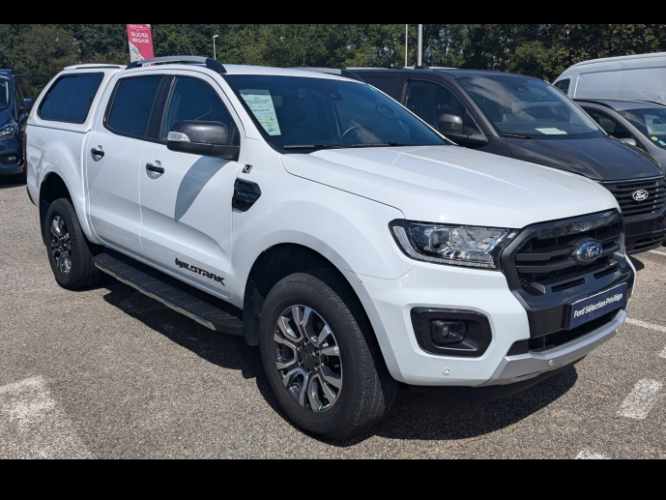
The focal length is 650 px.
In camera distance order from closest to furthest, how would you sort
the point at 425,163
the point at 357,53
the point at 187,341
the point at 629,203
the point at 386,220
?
the point at 386,220 → the point at 425,163 → the point at 187,341 → the point at 629,203 → the point at 357,53

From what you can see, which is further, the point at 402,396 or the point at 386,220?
the point at 402,396

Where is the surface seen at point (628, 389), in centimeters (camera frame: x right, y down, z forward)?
(179, 84, 396)

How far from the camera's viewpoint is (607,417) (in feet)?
11.8

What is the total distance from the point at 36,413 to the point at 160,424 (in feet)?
2.35

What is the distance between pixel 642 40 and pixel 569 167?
36215 millimetres

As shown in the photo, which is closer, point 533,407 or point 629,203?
point 533,407

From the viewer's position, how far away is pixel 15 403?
3.63 metres

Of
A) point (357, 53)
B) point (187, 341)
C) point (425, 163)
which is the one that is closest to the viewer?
point (425, 163)

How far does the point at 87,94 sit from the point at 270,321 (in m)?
3.10

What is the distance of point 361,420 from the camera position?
119 inches

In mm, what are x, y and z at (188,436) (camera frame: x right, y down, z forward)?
(-736, 952, 3304)

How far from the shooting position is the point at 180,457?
3.11 meters

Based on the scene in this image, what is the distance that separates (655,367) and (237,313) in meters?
2.75

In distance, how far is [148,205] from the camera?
4.31 metres

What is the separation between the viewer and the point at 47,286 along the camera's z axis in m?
5.77

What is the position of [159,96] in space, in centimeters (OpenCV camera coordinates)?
(-120, -106, 445)

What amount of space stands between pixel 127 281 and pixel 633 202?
14.8 feet

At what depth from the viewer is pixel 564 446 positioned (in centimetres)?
328

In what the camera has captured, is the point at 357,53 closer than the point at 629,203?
No

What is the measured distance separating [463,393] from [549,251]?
747mm

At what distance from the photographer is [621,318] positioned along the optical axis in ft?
11.1

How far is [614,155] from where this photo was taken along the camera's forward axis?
6313 mm
